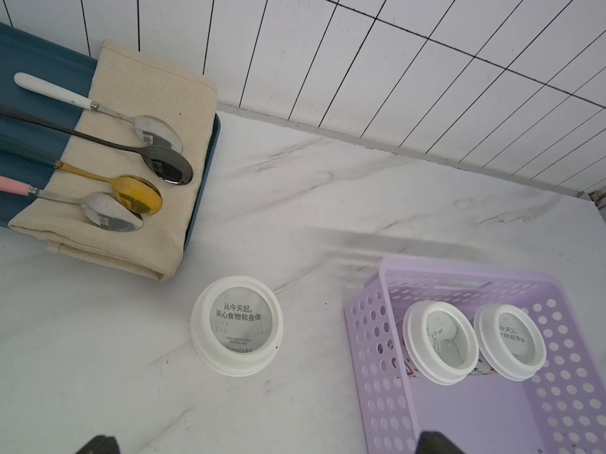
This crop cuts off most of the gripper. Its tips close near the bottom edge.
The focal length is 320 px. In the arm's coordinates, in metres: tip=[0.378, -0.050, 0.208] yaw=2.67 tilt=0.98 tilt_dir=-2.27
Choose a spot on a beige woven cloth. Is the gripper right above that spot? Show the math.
Beige woven cloth: pixel (141, 85)
Going straight down, the gripper lands at: (180, 441)
Gap right in the image ~ -0.085 m
Gap up in the image ~ 0.340 m
Image right, in the arm's axes = (cos(yaw), sin(yaw)) = (cos(2.67), sin(2.67)) = (-0.891, 0.454)
Image up, in the arm's axes = (-sin(yaw), cos(yaw)) = (-0.454, -0.891)
Move = gap right * image right + gap up * image up = -0.085 * (-0.891, 0.454) + 0.340 * (-0.454, -0.891) = (-0.079, -0.342) m
New position = tip + move = (0.378, -0.050) + (-0.079, -0.342) = (0.299, -0.392) m
Distance to move = sqrt((-0.079)**2 + (-0.342)**2) = 0.351 m
Lined up (within 0.02 m)? 0.351 >= 0.02, so no
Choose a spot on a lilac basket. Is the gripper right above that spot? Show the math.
Lilac basket: pixel (541, 430)
Going straight down, the gripper lands at: (180, 441)
Gap right in the image ~ 0.411 m
Gap up in the image ~ 0.009 m
Image right, in the arm's axes = (cos(yaw), sin(yaw)) = (cos(2.67), sin(2.67)) = (-0.891, 0.454)
Image up, in the arm's axes = (-sin(yaw), cos(yaw)) = (-0.454, -0.891)
Move = gap right * image right + gap up * image up = 0.411 * (-0.891, 0.454) + 0.009 * (-0.454, -0.891) = (-0.370, 0.179) m
New position = tip + move = (0.378, -0.050) + (-0.370, 0.179) = (0.008, 0.129) m
Distance to move = sqrt((-0.370)**2 + 0.179**2) = 0.411 m
Lined up (within 0.02 m)? 0.411 >= 0.02, so no
